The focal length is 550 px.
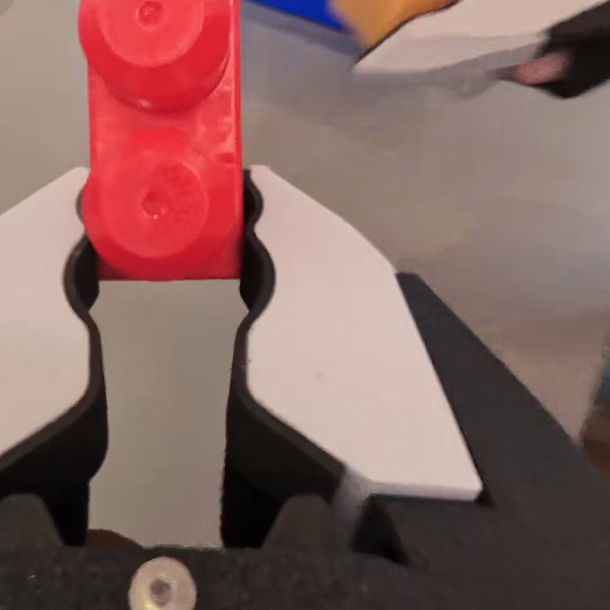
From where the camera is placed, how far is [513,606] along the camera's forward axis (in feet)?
0.207

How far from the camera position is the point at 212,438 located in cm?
26.0

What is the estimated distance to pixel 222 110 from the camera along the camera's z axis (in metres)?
0.100

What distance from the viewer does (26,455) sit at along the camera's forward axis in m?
0.063

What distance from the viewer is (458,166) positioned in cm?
38.2

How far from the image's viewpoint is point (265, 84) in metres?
0.402

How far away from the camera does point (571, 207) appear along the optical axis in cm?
37.7

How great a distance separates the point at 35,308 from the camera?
7.9cm

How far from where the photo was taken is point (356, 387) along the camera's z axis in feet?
0.260
